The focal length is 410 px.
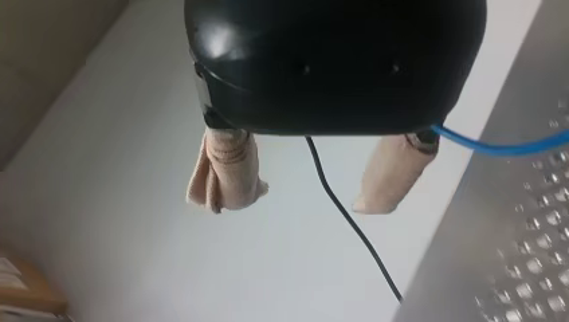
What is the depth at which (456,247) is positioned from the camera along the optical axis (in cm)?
31.8

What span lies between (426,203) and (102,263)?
3.543 feet

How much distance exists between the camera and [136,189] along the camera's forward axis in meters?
1.508

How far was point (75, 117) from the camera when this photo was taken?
75.28 inches

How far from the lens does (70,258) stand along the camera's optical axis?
4.848 feet

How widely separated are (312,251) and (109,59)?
60.19 inches

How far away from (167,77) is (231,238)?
0.867m

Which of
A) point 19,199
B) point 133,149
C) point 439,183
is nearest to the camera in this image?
point 439,183

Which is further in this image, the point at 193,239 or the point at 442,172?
the point at 193,239

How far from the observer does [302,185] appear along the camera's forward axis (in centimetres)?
122.1

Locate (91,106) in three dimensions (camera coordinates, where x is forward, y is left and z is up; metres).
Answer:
(1.893, 0.912, 0.310)

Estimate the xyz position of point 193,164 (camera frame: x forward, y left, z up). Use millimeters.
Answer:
(1448, 338, 33)

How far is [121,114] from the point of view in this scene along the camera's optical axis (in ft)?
5.799

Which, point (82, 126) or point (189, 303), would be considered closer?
point (189, 303)

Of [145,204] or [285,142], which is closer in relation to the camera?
[285,142]

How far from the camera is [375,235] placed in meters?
1.032

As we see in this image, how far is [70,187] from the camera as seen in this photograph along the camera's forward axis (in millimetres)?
1673

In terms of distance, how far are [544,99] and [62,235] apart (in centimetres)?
164.5

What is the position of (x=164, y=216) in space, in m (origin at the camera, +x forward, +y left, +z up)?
(1.393, 0.426, -0.147)

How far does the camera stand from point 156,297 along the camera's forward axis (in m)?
1.258

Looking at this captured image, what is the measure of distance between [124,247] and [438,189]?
1.033 meters

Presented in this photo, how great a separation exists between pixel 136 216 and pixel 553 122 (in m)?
1.359

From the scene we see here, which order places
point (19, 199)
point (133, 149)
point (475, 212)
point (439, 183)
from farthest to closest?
point (19, 199)
point (133, 149)
point (439, 183)
point (475, 212)
